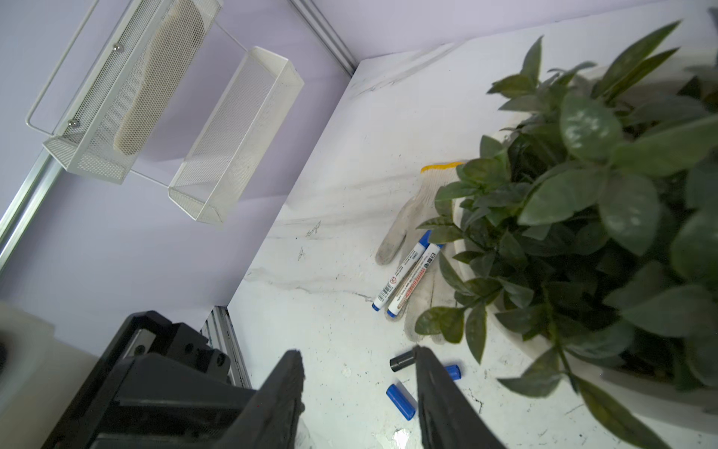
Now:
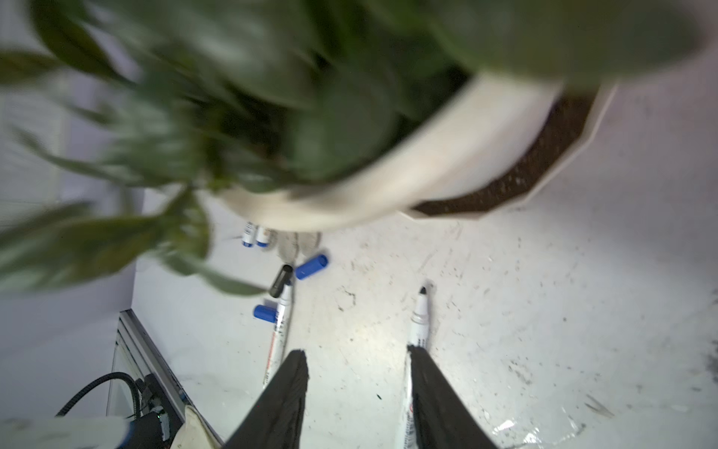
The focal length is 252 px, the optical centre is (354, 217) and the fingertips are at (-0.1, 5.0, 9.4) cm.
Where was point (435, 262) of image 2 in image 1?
[587, 413]
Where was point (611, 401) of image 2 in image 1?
out of view
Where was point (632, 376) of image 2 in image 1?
out of view
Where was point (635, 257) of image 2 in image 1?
out of view
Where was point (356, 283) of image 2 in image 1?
[486, 393]
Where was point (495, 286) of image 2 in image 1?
out of view
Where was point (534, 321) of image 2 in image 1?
out of view
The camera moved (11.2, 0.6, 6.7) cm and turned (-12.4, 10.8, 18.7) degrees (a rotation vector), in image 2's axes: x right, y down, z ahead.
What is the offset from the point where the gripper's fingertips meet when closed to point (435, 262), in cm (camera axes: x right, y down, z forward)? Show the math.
Match in image 1: (587, 413)
Lens distortion: small
With the camera's turn undone = (587, 413) rotated by (12.4, -10.8, -18.7) degrees = (525, 262)
Parallax in x = 525 - 435 = 90 px
Pixels from centre = 525 - 354 = 171 px
Depth = (focal length × move right - pixels from centre × move ahead) / parallax = (252 × 11.2 - 171 × 6.7) / 90 = (2822.4 - 1145.7) / 90 = 1676.7 / 90 = 18.6 cm
Right of the camera ≈ 6.0 cm
Down from the camera ≈ 3.1 cm
From the fingertips = (right, down, depth) - fingertips = (6.0, 3.1, 18.6) - (-0.1, 5.0, 9.4) = (6.1, -1.9, 9.2) cm
Would closing now pinch that exact spot? no
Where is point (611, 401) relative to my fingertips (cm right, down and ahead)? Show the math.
Match in image 1: out of view, so can't triangulate
Depth by eye ≈ 13.2 cm
Right of the camera ≈ 13.5 cm
Down from the camera ≈ 9.0 cm
From the fingertips = (right, down, depth) - fingertips = (13.5, 9.0, 13.2) - (-0.1, 5.0, 9.4) = (13.6, 4.0, 3.8) cm
Would closing now pinch that exact spot? no
